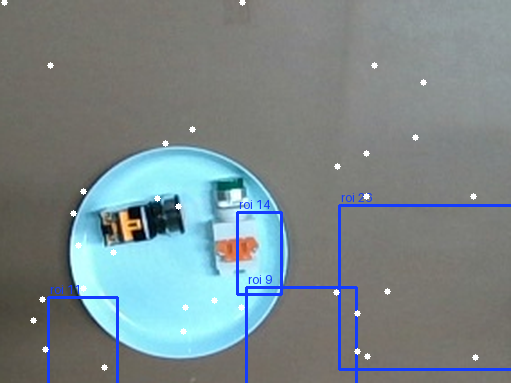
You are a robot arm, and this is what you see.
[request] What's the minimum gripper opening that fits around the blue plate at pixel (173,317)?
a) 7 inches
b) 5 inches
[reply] a
